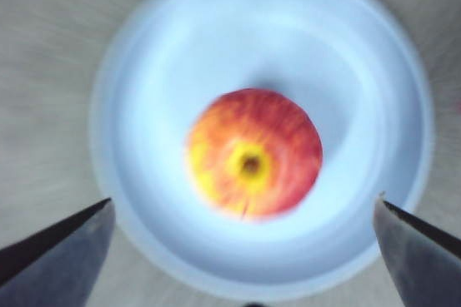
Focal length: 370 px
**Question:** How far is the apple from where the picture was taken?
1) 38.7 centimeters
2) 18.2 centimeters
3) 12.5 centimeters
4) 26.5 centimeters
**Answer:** 2

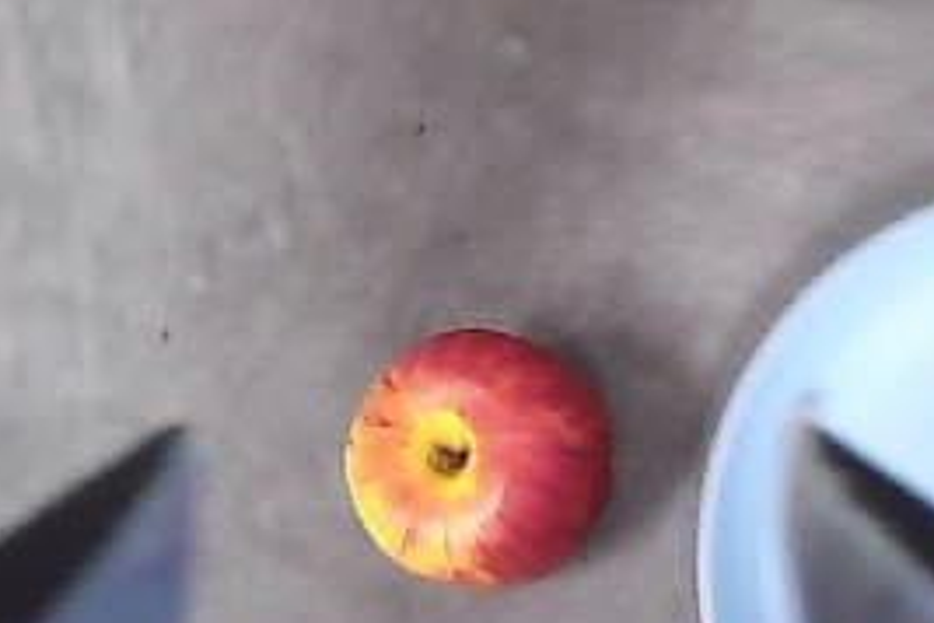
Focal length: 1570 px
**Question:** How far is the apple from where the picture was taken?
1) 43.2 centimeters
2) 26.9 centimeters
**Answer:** 1

